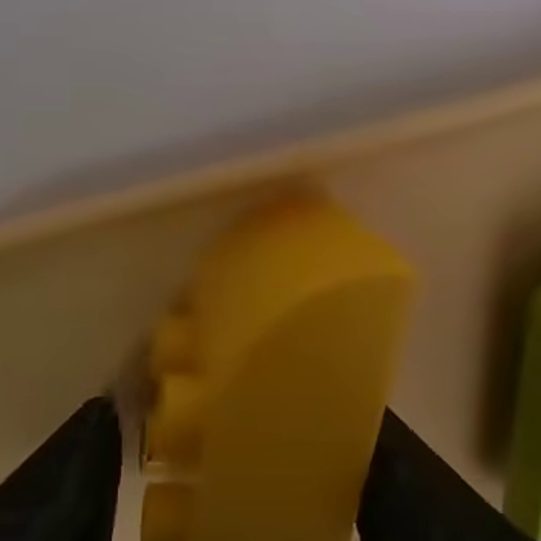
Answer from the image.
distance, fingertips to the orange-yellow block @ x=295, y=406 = 29 mm
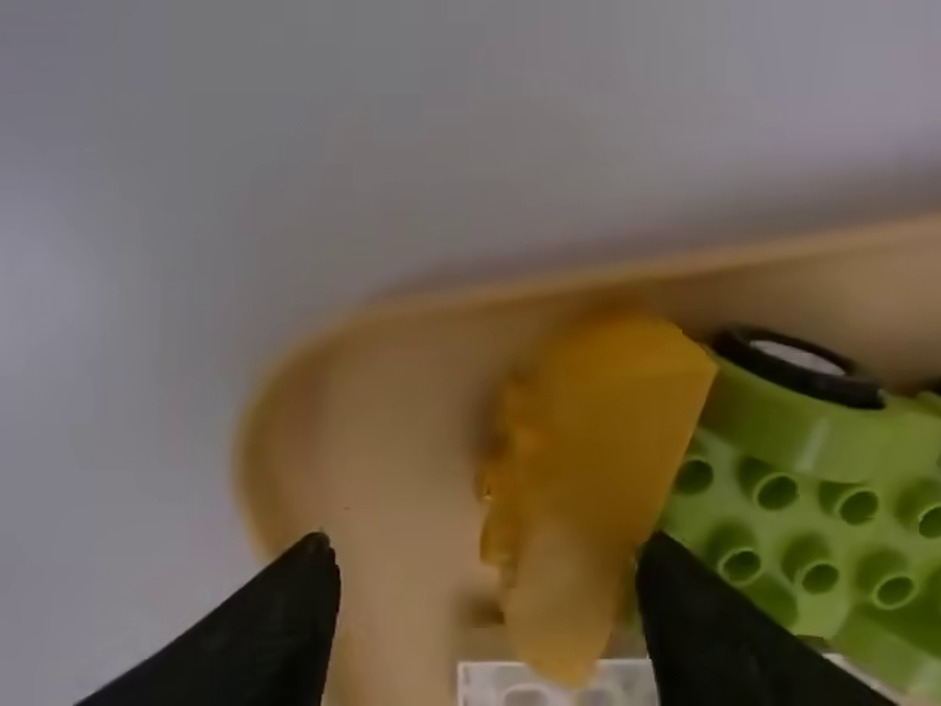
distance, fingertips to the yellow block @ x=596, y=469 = 24 mm
